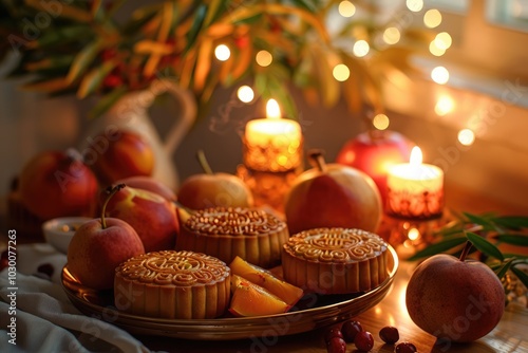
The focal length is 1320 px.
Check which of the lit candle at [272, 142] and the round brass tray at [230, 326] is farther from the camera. the lit candle
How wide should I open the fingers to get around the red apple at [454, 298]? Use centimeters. 7.0 cm
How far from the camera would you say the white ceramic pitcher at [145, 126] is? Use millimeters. 1367 mm
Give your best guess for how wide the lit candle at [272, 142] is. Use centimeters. 5.4 cm
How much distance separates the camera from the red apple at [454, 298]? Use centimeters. 93.2 cm
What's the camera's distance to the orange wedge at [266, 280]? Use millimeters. 969 mm
